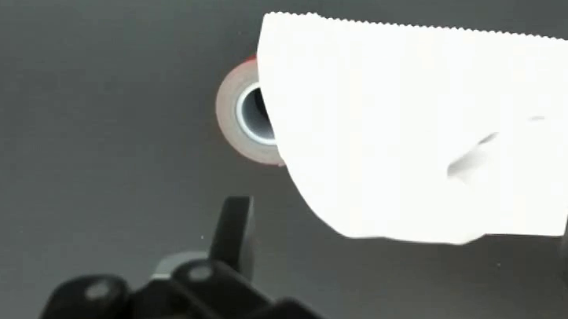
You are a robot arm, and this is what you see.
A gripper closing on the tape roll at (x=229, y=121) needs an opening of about 2.4 centimetres.
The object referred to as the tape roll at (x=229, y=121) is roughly 4.6 centimetres long.
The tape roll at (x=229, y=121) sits 27.8 centimetres from the camera.
